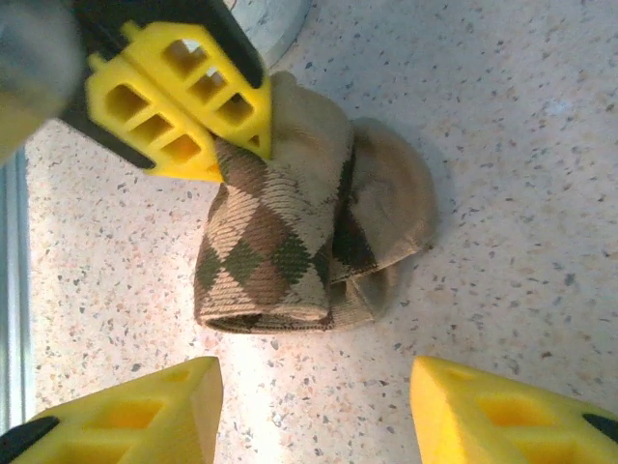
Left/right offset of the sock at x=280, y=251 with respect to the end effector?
left 0.4 inches
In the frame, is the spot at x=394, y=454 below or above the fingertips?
below
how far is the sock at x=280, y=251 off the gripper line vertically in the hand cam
up 0.6 inches
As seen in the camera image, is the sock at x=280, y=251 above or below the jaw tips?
above
